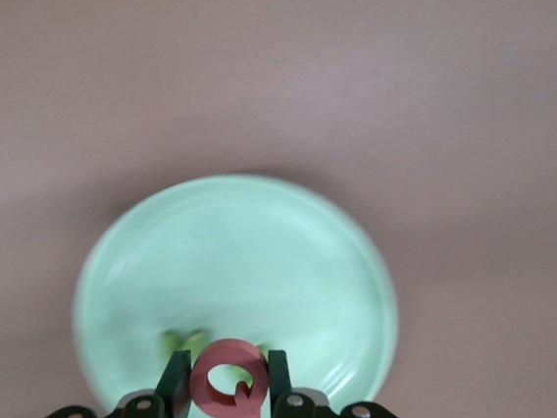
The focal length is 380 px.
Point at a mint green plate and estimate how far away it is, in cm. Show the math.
Position in the image: (247, 257)
Endpoints: (77, 291), (392, 294)
Apparent size = sqrt((392 - 77)^2 + (294 - 291)^2) = 315 px
Actual size ≈ 19.2 cm
Distance = focal length * actual size / apparent size = 380 * 19.2 / 315 = 23.2 cm
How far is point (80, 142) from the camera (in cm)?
24.0
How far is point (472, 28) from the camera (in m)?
0.217
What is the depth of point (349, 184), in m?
0.239
